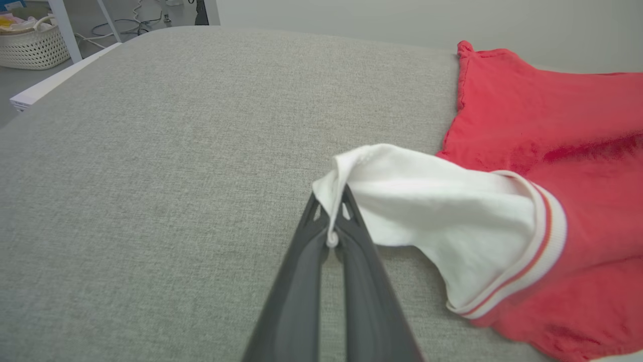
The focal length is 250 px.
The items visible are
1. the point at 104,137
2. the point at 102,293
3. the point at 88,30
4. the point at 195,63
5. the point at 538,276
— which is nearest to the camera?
the point at 538,276

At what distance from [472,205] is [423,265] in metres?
0.055

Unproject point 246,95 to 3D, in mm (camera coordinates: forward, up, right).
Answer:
(233, 73, -72)

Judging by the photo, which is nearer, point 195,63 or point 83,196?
point 83,196

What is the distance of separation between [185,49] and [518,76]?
41.6 cm

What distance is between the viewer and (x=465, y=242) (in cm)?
11.9

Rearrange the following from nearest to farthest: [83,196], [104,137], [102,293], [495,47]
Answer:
[102,293] < [83,196] < [104,137] < [495,47]

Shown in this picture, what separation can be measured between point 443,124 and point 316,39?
0.224 metres

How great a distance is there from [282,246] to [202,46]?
29.3 cm

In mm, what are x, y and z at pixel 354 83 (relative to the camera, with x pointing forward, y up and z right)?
(260, 94, 35)

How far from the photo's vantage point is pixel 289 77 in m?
0.258

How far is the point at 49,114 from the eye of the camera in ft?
0.692

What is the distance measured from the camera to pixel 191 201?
6.26 inches

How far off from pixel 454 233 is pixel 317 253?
8.4 cm

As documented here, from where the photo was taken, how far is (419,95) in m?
0.253

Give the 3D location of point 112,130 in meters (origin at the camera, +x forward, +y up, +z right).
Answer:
(0.196, 0.034, -0.172)

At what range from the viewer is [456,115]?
0.745 feet

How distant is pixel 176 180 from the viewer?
168 millimetres

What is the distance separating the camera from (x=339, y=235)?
7.7cm

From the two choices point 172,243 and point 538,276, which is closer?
point 538,276

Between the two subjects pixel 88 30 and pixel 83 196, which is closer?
pixel 83 196

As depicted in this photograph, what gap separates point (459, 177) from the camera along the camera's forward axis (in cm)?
11.6

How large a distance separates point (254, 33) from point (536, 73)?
0.380 m
